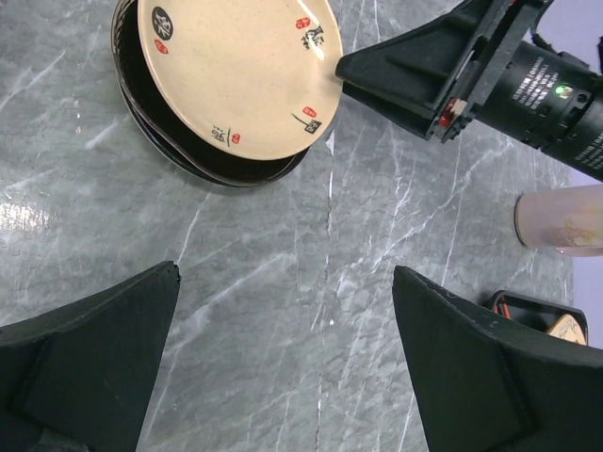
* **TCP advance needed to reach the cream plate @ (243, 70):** 16.9 centimetres
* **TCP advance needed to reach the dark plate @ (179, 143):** 9.8 centimetres
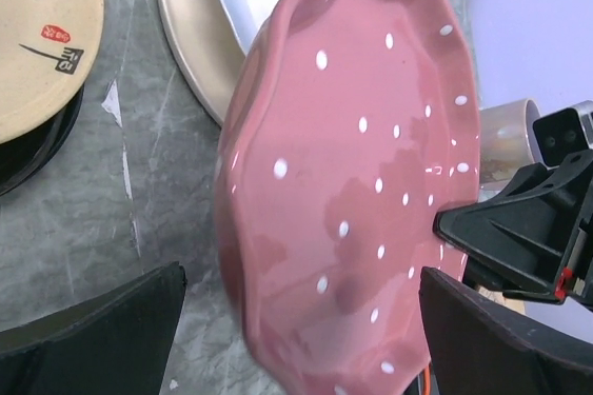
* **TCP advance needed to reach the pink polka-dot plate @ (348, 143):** 5.0 centimetres
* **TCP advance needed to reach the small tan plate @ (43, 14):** 10.2 centimetres
